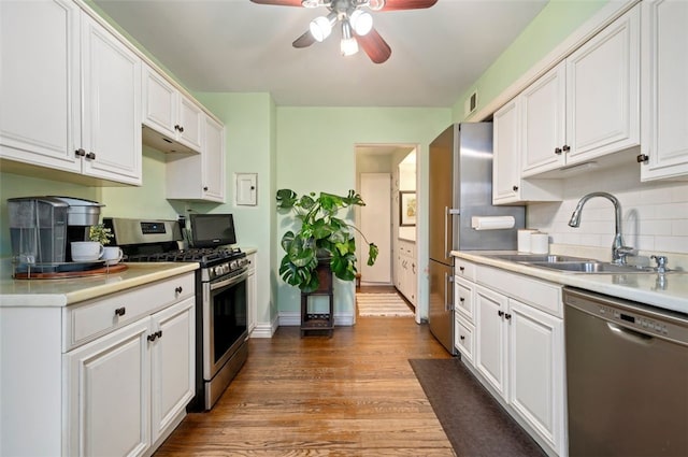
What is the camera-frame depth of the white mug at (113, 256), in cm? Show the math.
Opposite edges: (101, 255), (123, 255)
True size across the view ≈ 10.8 cm
Size in pixels = 123 - 101 = 22 px
Focal length ≈ 300 px
Depth = focal length * true size / size in pixels = 300 * 10.8 / 22 = 147.3 cm
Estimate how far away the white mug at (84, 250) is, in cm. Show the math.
Opposite edges: (70, 252), (102, 251)
True size across the view ≈ 14.4 cm
Size in pixels = sqrt((102 - 70)^2 + (252 - 251)^2) = 32 px
Depth = focal length * true size / size in pixels = 300 * 14.4 / 32 = 135.0 cm
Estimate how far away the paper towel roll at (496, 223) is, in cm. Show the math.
Opposite edges: (471, 223), (515, 223)
True size across the view ≈ 35.5 cm
Size in pixels = 515 - 471 = 44 px
Depth = focal length * true size / size in pixels = 300 * 35.5 / 44 = 242.0 cm
